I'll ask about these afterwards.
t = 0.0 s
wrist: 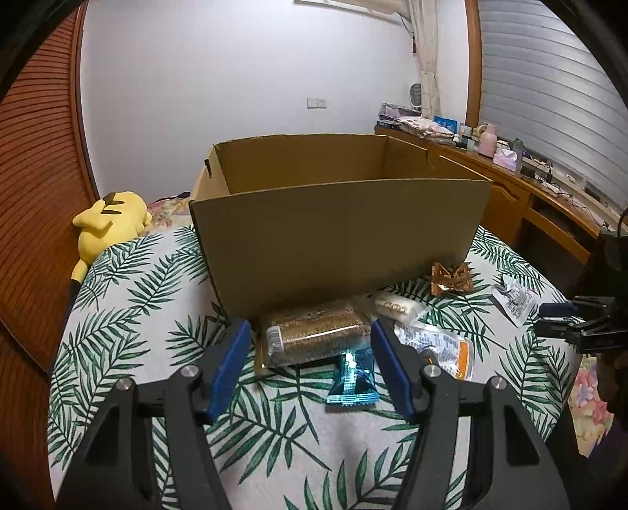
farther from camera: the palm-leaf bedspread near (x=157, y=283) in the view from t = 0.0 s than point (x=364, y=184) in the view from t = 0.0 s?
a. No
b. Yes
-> b.
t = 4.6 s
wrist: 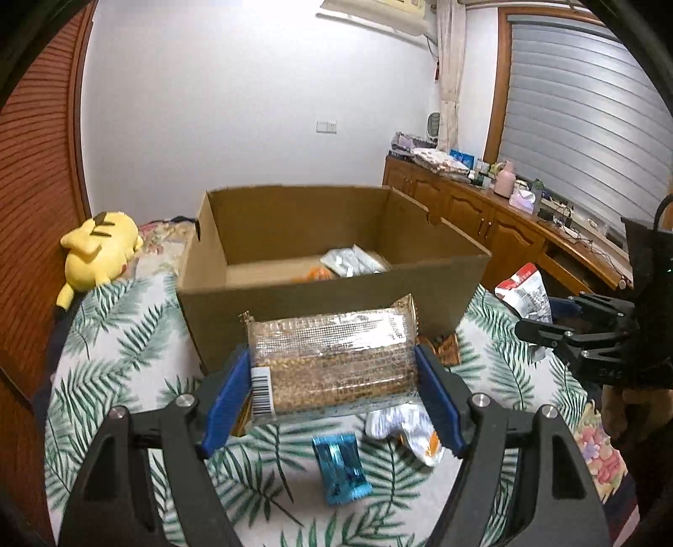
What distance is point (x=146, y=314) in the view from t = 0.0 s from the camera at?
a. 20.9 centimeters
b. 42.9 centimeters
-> a.
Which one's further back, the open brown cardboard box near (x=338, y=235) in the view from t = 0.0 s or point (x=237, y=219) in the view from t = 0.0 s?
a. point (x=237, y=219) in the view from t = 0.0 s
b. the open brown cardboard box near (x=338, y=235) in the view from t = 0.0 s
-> b.
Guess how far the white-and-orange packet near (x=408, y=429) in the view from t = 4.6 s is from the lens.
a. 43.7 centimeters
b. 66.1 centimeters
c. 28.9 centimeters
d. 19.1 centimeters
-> d.
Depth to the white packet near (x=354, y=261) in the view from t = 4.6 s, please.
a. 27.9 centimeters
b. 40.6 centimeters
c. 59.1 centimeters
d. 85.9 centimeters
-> b.
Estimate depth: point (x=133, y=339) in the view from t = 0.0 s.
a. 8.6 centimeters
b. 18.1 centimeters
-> b.
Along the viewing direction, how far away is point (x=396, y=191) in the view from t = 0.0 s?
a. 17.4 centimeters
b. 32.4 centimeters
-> a.
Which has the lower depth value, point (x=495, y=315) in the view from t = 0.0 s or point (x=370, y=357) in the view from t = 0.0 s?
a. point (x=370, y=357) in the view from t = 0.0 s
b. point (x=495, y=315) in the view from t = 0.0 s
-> a.
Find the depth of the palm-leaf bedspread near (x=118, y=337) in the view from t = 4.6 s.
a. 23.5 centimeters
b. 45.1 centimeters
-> a.
